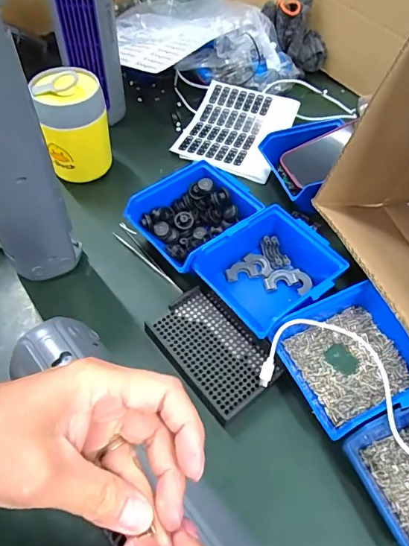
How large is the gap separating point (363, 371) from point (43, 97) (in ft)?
1.622

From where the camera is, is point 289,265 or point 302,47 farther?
point 302,47

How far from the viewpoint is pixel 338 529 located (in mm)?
368

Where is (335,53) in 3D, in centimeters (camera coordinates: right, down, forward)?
(25.6, -42.9, 80.3)

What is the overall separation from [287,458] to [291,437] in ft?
0.063

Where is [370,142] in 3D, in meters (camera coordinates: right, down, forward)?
(0.179, -0.141, 0.446)

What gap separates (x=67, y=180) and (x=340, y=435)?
484 mm

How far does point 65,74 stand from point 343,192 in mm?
385

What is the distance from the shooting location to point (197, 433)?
228 mm

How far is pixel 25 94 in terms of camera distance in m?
0.342

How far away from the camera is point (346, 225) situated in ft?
1.564

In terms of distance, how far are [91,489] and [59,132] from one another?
0.449 meters

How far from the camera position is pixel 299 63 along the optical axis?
2.525ft

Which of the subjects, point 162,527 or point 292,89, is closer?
point 162,527

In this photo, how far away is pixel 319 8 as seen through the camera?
755 mm

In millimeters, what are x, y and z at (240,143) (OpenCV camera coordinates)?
(59, -213, 675)

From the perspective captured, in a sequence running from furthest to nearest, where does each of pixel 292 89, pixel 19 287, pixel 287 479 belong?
pixel 292 89
pixel 19 287
pixel 287 479

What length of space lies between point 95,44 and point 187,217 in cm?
32.5

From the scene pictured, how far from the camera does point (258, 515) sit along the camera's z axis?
371 millimetres

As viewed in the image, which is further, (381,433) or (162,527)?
(381,433)

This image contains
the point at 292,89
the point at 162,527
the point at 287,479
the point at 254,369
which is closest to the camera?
the point at 162,527

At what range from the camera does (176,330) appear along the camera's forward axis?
460 millimetres

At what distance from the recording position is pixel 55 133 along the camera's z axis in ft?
1.731
